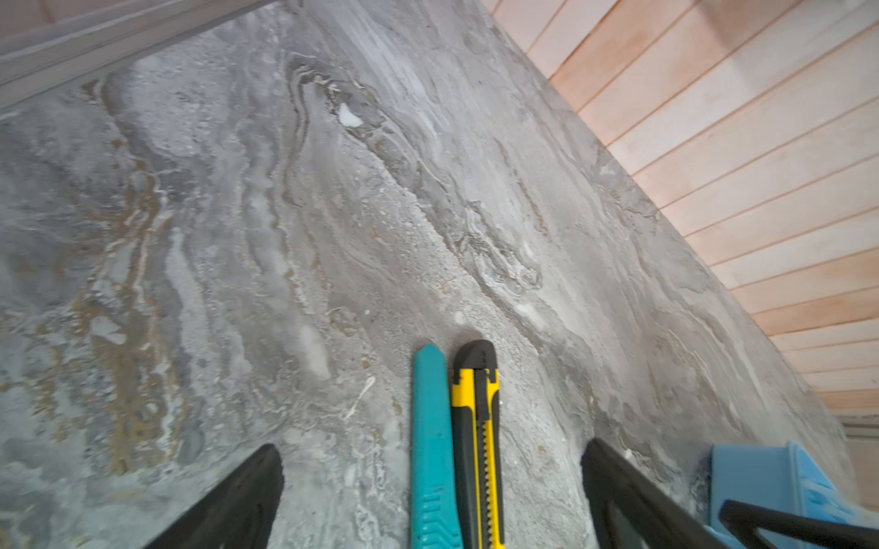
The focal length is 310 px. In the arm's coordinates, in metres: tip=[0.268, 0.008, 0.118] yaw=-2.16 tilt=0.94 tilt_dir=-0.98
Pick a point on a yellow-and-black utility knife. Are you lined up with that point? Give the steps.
Yellow-and-black utility knife: pixel (474, 382)
Spot straight below the gripper: (342, 437)
Error right in the image ≈ 0.087 m
Error up in the image ≈ 0.032 m
Image right, in the arm's axes = (cos(yaw), sin(yaw)) = (cos(-2.16), sin(-2.16)) = (-0.556, -0.831)
Image up, in the arm's axes = (-sin(yaw), cos(yaw)) = (0.831, -0.556)
Move = error right × image right + error up × image up = 0.087 × (-0.556, -0.831) + 0.032 × (0.831, -0.556) = (-0.022, -0.090) m
New position = tip + move = (0.268, 0.008) + (-0.022, -0.090) = (0.246, -0.082) m
Distance to move = √((-0.022)² + (-0.090)²) = 0.093 m
Lined up (within 0.02 m)? 0.093 ≥ 0.02, so no
